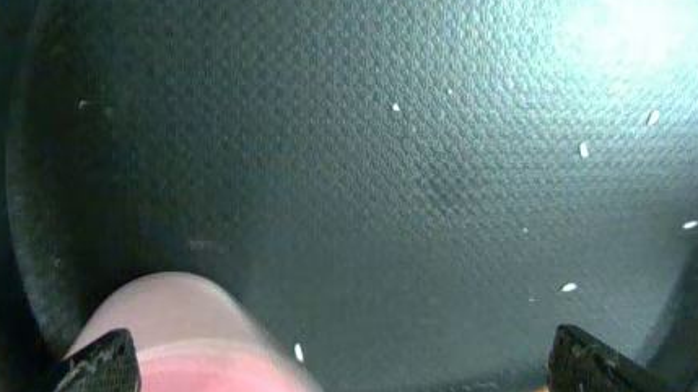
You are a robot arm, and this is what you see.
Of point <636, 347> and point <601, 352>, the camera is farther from point <636, 347>.
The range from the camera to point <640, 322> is 28 cm.
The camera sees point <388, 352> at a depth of 24 cm.
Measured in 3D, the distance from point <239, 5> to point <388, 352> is 16 cm.
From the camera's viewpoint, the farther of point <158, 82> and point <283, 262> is point <283, 262>.
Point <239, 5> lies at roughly 19 cm from the camera.
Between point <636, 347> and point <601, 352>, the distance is 24 cm.
